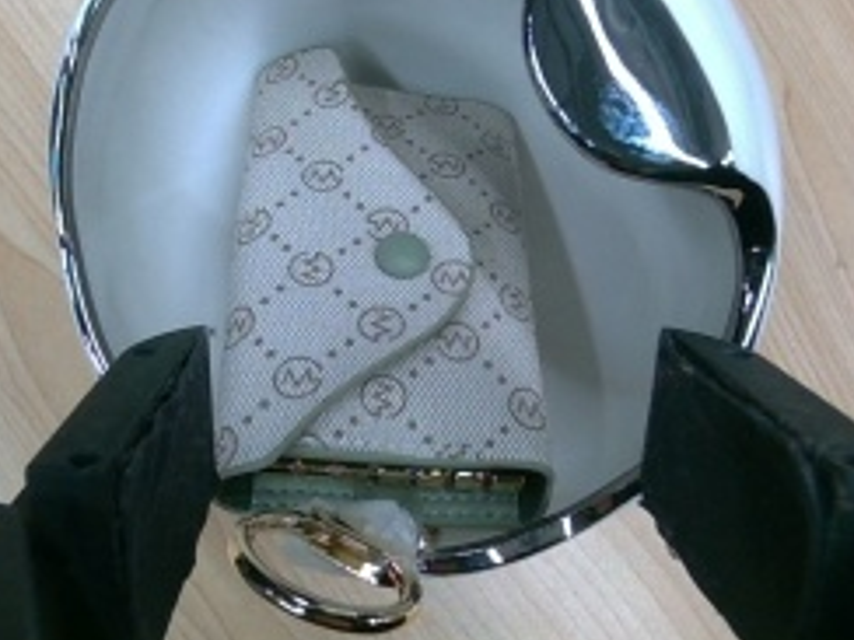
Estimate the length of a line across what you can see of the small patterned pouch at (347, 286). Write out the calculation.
Physical size ≈ 5.9 cm
Edge pixels: (235, 281), (529, 296)
Size in pixels = √((529 − 235)² + (296 − 281)²) = 294 px
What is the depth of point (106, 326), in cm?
14.8
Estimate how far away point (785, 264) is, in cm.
23.7
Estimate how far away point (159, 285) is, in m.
0.16
